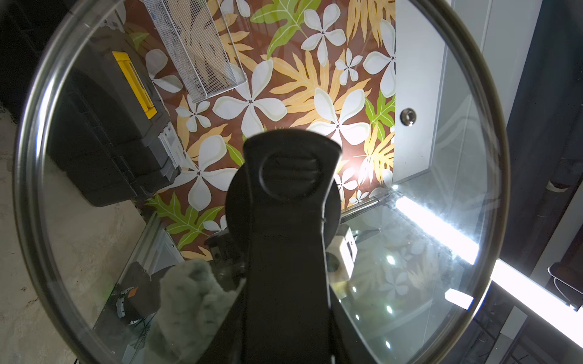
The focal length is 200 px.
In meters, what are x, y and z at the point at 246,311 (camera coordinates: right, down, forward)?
(-0.015, 0.045, 0.073)

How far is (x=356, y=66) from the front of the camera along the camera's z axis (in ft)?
2.237

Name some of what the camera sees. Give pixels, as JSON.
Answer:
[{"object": "cloth", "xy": [185, 302]}]

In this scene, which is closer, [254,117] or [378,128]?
[254,117]

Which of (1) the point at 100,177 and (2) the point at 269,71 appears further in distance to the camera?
(2) the point at 269,71

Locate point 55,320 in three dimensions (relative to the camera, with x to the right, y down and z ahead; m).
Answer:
(-0.121, 0.069, 0.105)

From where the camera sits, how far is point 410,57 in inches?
29.05

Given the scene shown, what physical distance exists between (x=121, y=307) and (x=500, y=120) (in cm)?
62.9

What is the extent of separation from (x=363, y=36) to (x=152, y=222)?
34.43 inches

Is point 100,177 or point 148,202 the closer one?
point 100,177

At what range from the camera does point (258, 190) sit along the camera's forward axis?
83mm

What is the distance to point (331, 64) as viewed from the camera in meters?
0.656

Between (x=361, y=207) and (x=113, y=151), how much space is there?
0.837 meters

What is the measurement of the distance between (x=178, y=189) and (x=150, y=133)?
0.934ft

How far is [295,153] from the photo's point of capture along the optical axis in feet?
0.264

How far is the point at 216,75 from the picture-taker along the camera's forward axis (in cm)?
58.4

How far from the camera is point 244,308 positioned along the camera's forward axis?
0.075 meters

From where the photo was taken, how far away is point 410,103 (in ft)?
2.679
